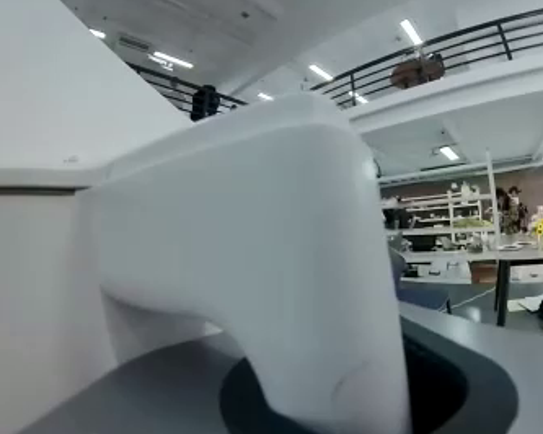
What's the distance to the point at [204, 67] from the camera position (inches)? about 223 in
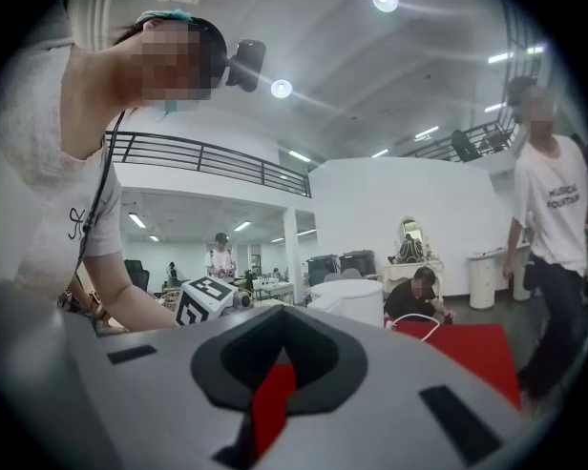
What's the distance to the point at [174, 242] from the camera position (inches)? about 174 in
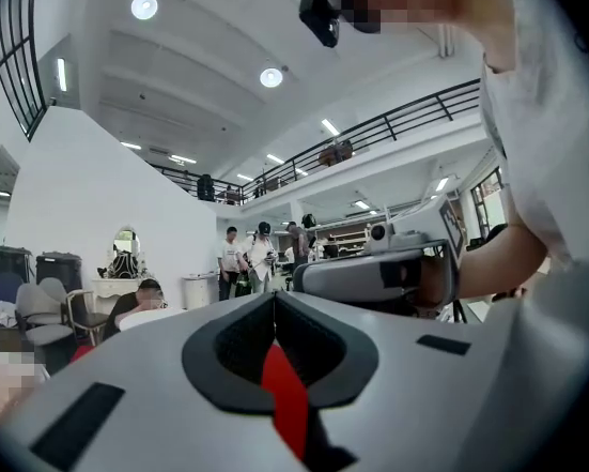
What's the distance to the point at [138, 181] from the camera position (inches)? about 70 in
